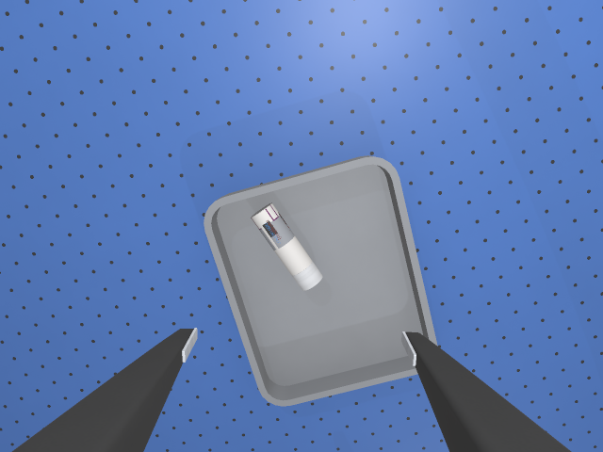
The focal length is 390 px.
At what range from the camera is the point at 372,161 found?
258 millimetres

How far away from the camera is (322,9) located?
0.259 metres

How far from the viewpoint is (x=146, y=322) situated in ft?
0.999

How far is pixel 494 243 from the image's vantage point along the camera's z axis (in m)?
0.291

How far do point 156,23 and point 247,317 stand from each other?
0.215m

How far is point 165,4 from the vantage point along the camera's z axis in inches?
10.15

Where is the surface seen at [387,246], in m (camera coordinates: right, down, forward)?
(0.064, 0.015, 0.289)

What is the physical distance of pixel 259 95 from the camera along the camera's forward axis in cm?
27.0

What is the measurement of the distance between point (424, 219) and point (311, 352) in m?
0.134

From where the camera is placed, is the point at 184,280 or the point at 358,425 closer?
the point at 184,280

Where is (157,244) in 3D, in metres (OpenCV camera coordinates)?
(-0.107, 0.014, 0.292)

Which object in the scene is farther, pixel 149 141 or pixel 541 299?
pixel 541 299

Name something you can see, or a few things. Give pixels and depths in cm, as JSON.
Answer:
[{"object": "tray", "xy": [350, 294], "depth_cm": 29.7}, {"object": "battery", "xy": [286, 247], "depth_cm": 27.0}]

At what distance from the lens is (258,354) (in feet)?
0.986

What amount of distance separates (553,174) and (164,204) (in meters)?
0.281

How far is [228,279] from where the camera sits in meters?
0.275

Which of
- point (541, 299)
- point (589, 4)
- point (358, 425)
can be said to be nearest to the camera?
point (589, 4)

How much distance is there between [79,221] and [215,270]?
0.105m
